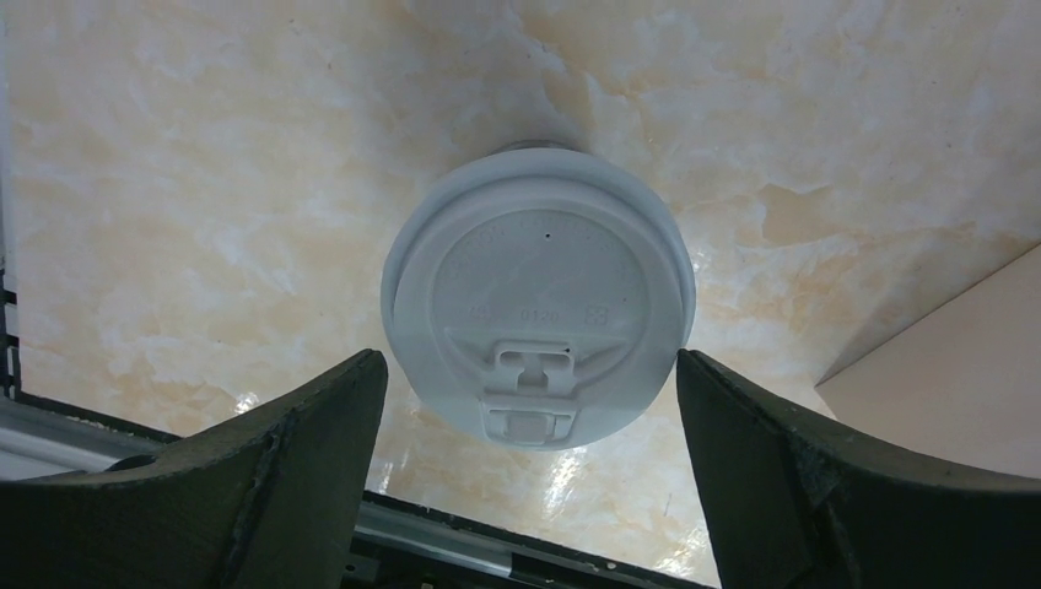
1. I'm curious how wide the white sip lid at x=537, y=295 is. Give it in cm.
8.3 cm.
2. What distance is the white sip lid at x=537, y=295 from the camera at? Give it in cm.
14.0 cm.
